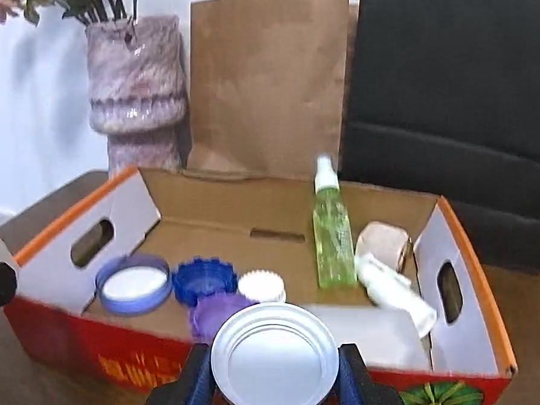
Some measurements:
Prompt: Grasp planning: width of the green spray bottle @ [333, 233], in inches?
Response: 1.3 in

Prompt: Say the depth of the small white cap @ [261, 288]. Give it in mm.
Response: 291 mm

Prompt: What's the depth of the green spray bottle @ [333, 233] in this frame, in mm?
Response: 308 mm

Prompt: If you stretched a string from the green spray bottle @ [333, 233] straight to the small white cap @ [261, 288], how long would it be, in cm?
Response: 7.7 cm

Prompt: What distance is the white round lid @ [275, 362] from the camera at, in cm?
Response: 11.2 cm

